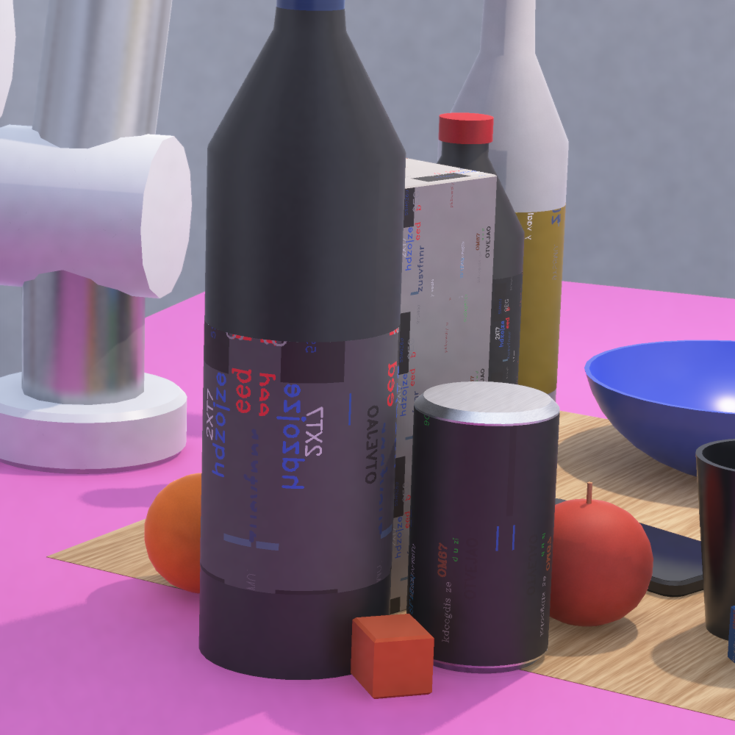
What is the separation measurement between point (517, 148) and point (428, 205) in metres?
0.271

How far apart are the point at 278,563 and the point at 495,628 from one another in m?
0.104

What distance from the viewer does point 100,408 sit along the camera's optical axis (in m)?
1.489

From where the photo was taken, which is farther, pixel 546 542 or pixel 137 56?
pixel 137 56

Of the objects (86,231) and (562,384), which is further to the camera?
(562,384)

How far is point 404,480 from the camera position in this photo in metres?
1.248

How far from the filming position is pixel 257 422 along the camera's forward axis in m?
1.144

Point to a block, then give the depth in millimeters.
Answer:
[392, 655], 1145 millimeters

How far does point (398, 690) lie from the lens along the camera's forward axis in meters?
1.150

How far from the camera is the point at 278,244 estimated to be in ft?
3.684

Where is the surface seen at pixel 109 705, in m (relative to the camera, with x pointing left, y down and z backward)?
(0.112, 0.146, -1.131)

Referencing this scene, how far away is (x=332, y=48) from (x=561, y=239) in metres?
0.415

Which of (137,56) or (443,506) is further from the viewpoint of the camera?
(137,56)

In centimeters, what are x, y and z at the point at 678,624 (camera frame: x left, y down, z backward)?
(-15.0, 12.4, -125.9)

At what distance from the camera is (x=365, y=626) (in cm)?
115.8

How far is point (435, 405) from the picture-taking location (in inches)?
45.93

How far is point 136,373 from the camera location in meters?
1.512

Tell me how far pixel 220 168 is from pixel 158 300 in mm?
2899
